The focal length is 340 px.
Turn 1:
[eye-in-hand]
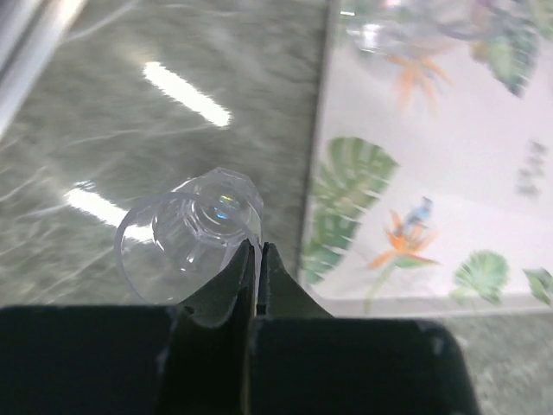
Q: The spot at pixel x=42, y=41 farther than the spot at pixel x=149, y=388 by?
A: by 18.9 centimeters
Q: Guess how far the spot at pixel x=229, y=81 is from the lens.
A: Depth: 24.8 centimeters.
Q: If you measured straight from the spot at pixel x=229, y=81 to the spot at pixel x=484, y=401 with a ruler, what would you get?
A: It comes to 46.4 centimeters.
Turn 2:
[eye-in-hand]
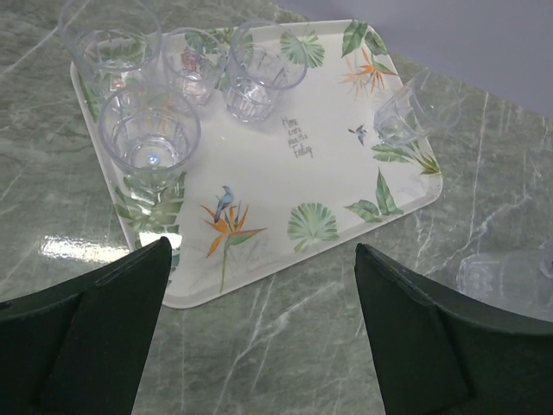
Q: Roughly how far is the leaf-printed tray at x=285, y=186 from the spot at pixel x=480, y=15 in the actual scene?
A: It's about 39.9 centimeters.
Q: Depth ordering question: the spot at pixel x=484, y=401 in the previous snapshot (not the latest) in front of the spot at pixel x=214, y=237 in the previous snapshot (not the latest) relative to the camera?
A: No.
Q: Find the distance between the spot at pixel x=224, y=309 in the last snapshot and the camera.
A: Somewhere near 36.7 centimeters.
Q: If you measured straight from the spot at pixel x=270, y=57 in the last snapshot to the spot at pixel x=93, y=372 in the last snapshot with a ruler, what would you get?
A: Just about 45.1 centimeters.
